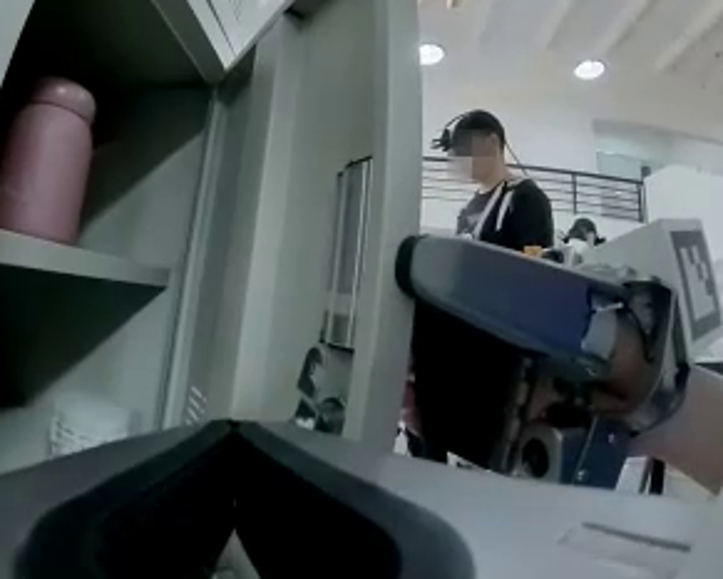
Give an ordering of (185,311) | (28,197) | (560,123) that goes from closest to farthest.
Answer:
(28,197), (185,311), (560,123)

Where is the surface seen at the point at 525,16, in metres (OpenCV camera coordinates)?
(2.563, -3.656, 4.617)

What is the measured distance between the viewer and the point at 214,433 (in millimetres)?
97

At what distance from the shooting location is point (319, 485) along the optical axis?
80 millimetres

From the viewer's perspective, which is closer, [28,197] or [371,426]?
[371,426]

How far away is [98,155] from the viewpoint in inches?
14.25

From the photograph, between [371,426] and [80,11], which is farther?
[80,11]

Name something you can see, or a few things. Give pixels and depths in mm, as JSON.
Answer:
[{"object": "door", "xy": [309, 237], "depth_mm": 216}, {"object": "pink bottle", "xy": [40, 162], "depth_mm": 194}]

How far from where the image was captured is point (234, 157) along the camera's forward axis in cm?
30.8

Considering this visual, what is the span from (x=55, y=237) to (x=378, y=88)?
0.806ft

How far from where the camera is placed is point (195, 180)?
14.23 inches

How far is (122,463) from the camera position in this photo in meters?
0.071

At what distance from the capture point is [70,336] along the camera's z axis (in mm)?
361

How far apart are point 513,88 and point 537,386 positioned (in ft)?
22.176

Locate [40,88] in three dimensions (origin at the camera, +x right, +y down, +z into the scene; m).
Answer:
(-0.236, -0.155, 0.190)

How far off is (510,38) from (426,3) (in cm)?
158.9

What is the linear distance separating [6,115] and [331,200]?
10.46 inches

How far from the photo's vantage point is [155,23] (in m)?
0.231
